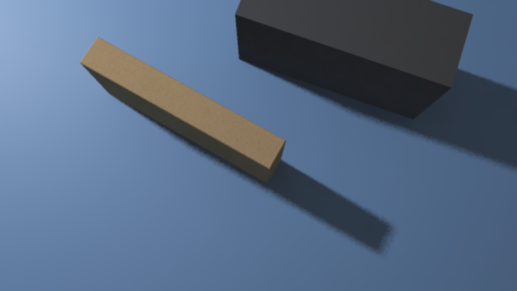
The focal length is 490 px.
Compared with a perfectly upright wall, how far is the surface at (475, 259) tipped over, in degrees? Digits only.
90
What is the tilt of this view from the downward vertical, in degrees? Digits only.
12
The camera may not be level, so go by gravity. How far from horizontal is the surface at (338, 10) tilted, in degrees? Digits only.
0
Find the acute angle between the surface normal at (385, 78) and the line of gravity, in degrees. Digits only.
90
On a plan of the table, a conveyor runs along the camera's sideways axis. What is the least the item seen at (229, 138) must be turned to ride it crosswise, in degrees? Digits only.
62
